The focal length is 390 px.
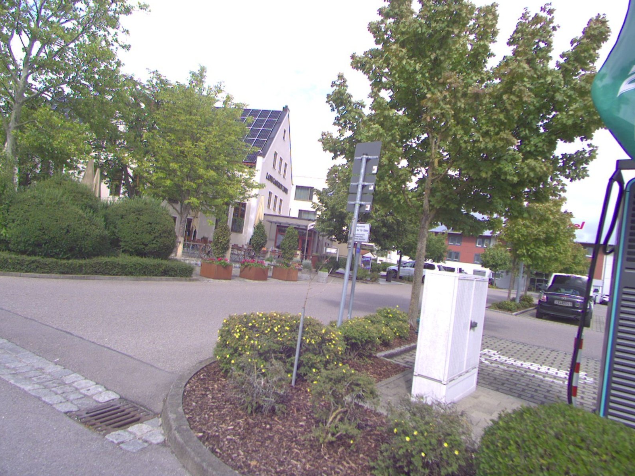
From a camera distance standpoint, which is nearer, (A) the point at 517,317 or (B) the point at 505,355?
(B) the point at 505,355

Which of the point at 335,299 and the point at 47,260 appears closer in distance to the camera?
the point at 47,260

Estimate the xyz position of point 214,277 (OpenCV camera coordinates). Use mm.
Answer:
(-3599, 1352, 13502)

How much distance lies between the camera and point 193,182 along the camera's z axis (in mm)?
19210

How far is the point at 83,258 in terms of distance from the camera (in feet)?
32.0

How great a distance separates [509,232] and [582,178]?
10158 millimetres

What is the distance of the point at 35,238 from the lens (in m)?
8.69

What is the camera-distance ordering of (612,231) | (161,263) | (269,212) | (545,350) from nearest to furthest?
(612,231) → (545,350) → (161,263) → (269,212)

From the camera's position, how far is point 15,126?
1594 cm

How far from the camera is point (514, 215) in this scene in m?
8.05

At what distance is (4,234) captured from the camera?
8511 mm

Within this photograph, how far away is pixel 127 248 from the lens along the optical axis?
1098cm

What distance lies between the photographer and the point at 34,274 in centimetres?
870

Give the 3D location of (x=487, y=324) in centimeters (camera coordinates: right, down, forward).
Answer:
(195, 97, 461)

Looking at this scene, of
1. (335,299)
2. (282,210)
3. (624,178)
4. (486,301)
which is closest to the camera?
(624,178)

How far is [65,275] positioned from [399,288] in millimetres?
16266

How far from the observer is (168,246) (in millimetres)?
11685

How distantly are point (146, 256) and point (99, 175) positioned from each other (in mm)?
15299

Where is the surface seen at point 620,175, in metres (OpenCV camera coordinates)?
(2.53, -0.50, 3.43)

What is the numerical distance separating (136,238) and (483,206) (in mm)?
9039

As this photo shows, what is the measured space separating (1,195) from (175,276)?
4.71 meters

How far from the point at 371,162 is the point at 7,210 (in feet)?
28.5

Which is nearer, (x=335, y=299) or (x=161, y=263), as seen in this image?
(x=161, y=263)
